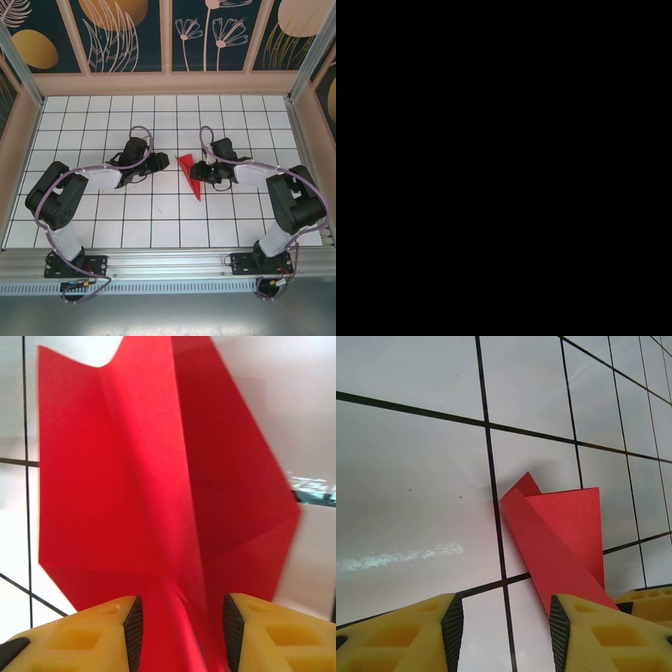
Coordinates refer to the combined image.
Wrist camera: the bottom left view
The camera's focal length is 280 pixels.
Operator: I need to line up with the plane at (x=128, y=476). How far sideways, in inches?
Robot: Left: 1in.
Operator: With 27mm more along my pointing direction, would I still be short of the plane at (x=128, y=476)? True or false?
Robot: True.
